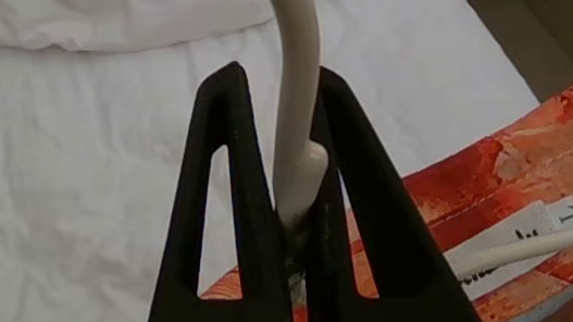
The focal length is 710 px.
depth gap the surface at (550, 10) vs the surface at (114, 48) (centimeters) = 104.4
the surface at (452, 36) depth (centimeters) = 106.9
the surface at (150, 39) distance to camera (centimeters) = 94.6
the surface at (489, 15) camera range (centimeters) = 201.3
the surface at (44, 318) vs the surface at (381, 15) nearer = surface at (44, 318)
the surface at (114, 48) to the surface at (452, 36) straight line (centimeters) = 49.6
